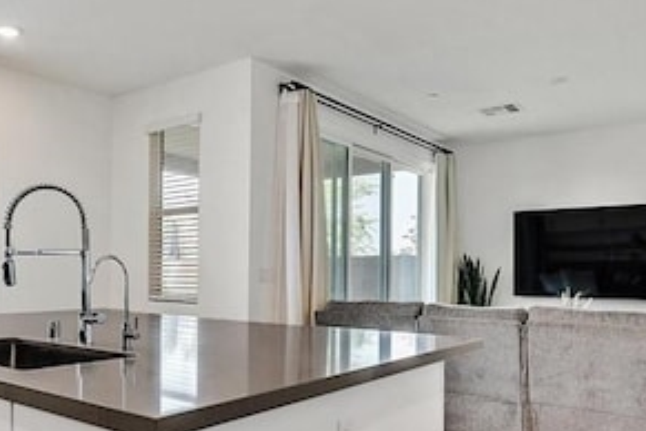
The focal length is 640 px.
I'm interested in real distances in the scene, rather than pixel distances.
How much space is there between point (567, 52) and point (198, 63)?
2.45 meters

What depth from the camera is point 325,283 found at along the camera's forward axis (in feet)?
15.9

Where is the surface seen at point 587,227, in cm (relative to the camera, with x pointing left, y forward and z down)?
(-252, 682, 16)

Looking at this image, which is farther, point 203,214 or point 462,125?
point 462,125

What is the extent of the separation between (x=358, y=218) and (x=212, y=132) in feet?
6.15

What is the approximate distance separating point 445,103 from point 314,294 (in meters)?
2.23

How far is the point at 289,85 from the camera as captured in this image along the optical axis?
15.6ft

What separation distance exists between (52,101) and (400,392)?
13.0 ft

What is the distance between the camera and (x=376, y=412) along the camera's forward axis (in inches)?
68.1

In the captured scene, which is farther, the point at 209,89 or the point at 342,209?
the point at 342,209

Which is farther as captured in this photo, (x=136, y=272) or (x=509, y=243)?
(x=509, y=243)

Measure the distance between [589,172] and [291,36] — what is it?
405cm

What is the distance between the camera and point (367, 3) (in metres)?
3.71

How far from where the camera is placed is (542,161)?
7.22 meters

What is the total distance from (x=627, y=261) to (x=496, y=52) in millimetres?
3036

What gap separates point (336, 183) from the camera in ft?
18.7

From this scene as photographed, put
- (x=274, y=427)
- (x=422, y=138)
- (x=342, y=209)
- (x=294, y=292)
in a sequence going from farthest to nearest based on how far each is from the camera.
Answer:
1. (x=422, y=138)
2. (x=342, y=209)
3. (x=294, y=292)
4. (x=274, y=427)

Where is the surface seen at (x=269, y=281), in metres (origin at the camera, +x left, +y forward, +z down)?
(0.40, 4.52, 0.47)

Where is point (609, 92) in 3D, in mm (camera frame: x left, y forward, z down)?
(-2217, 5680, -946)

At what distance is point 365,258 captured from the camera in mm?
6091

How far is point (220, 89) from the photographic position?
4.64m

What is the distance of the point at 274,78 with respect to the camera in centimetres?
472

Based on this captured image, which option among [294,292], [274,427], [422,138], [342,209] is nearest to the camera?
[274,427]
